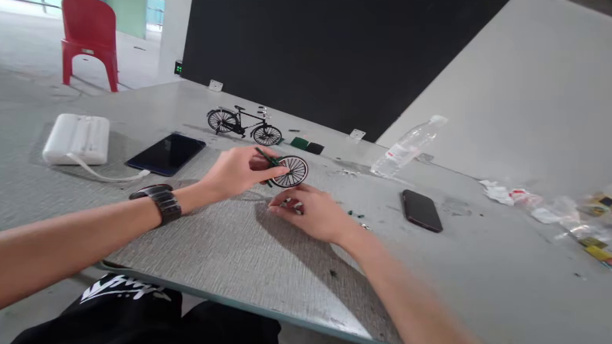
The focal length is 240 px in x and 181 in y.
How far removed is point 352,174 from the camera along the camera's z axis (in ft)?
2.052

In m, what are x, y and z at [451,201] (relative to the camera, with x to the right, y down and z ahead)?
(0.397, 0.110, 0.729)

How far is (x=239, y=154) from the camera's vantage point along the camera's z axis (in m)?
0.310

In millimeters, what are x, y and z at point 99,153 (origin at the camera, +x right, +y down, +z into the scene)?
(-294, -35, 309)

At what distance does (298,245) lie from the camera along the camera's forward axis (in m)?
0.338

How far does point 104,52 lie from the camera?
182.9 centimetres

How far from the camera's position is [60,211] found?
0.237 meters

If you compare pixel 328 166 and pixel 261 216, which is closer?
pixel 261 216

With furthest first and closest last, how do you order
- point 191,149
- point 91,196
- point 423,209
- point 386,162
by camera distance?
1. point 386,162
2. point 423,209
3. point 191,149
4. point 91,196

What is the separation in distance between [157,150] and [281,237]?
0.953 ft

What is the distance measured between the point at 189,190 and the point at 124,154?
19.3 cm

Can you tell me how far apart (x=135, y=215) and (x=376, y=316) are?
1.008 feet

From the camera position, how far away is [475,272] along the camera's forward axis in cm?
45.5

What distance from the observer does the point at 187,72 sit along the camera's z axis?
83.2 centimetres

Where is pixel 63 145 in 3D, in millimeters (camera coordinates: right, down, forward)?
(-333, -49, 290)

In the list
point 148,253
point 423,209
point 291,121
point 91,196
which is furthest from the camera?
point 291,121

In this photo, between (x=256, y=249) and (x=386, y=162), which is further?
(x=386, y=162)

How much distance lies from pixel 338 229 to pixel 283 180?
12.4 cm

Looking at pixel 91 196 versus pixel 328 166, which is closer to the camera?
pixel 91 196

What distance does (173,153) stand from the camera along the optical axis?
1.332ft

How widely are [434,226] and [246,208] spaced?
1.301 feet

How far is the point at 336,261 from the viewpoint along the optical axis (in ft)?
1.114

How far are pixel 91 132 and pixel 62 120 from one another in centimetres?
6.2
